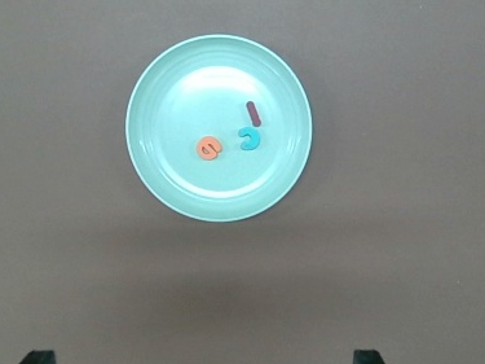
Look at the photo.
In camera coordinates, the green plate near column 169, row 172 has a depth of 21.4 inches.
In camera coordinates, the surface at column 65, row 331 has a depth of 22.9 inches.
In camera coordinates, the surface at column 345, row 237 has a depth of 22.4 inches.
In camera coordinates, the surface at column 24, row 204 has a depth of 22.1 inches.
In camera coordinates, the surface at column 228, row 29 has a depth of 21.1 inches.
